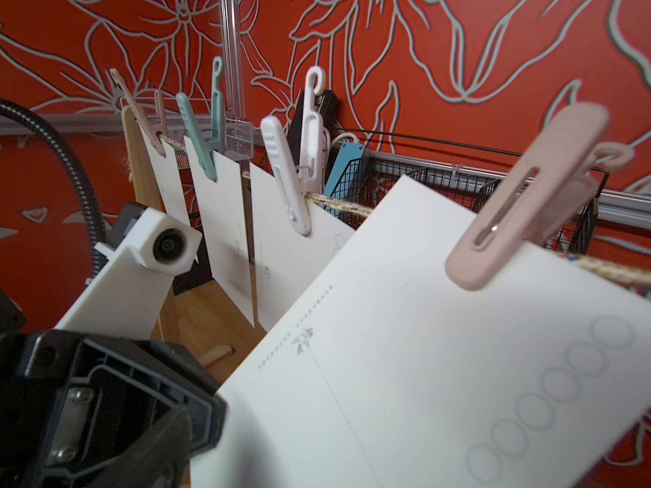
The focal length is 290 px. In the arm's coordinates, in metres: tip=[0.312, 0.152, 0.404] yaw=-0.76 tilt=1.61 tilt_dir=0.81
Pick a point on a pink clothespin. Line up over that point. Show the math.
Pink clothespin: at (148, 128)
Where the gripper would land: (324, 449)
Gap right in the picture ≈ -0.187 m
Gap up in the picture ≈ 0.254 m
Picture right, in the arm's axes = (cos(yaw), sin(yaw)) = (cos(-0.76), sin(-0.76)) = (0.725, -0.689)
Picture up, in the arm's axes = (-sin(yaw), cos(yaw)) = (0.689, 0.725)
Move = gap right × picture right + gap up × picture up = -0.187 × (0.725, -0.689) + 0.254 × (0.689, 0.725) = (0.039, 0.313) m
Goal = tip + move = (0.312, 0.152) + (0.039, 0.313) = (0.351, 0.465) m
Distance to move = √(0.039² + 0.313²) = 0.315 m
Lined up before moving (within 0.02 m)? 0.315 ≥ 0.02, so no
